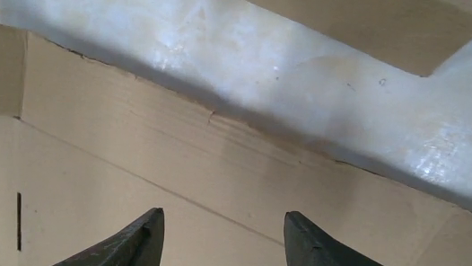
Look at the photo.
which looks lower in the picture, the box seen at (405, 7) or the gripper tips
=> the gripper tips
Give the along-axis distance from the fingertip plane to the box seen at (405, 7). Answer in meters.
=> roughly 0.034 m
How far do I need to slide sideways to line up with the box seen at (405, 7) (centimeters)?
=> 6.2 cm to the right
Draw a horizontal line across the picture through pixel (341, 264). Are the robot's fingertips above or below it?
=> above
